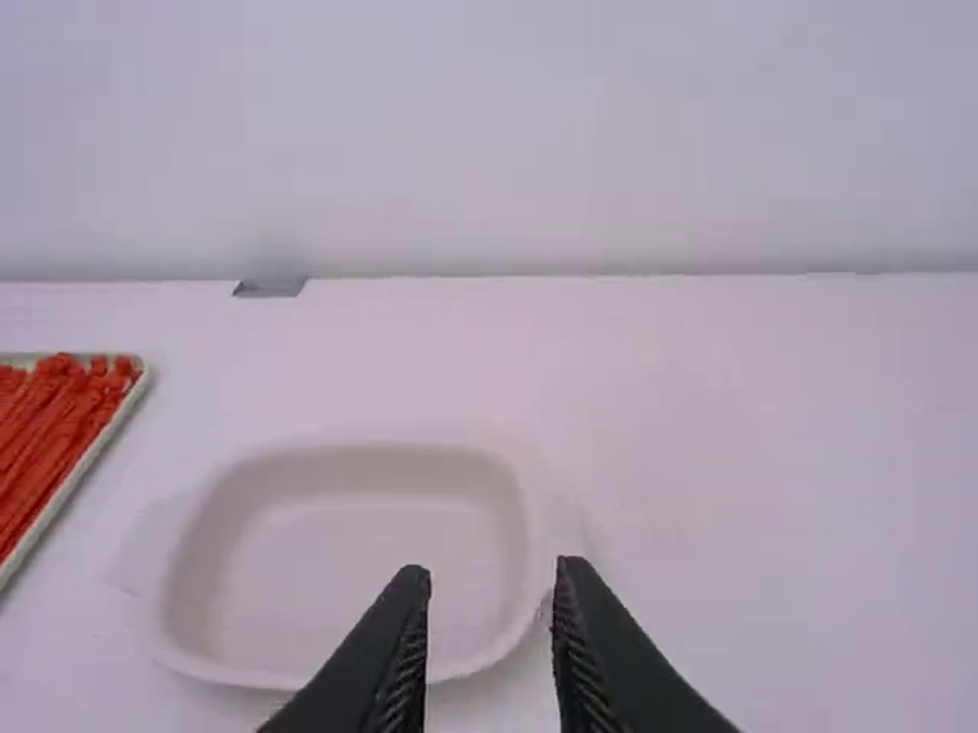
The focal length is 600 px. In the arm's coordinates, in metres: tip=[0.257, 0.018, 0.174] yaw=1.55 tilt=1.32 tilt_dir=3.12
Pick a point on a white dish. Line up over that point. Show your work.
White dish: at (329, 455)
Where the gripper would land: below the picture
Error right in the picture ≈ -0.105 m
Error up in the picture ≈ 0.195 m
Picture right, in the arm's axes = (cos(yaw), sin(yaw)) = (cos(1.55), sin(1.55)) = (0.021, 1.000)
Picture up, in the arm's axes = (-sin(yaw), cos(yaw)) = (-1.000, 0.021)
Move = error right * picture right + error up * picture up = -0.105 * (0.021, 1.000) + 0.195 * (-1.000, 0.021) = (-0.197, -0.101) m
New position = tip + move = (0.257, 0.018) + (-0.197, -0.101) = (0.060, -0.083) m
Distance to move = sqrt((-0.197)^2 + (-0.101)^2) = 0.221 m
Already lined up (within 0.02 m)? 0.221 >= 0.02, so no
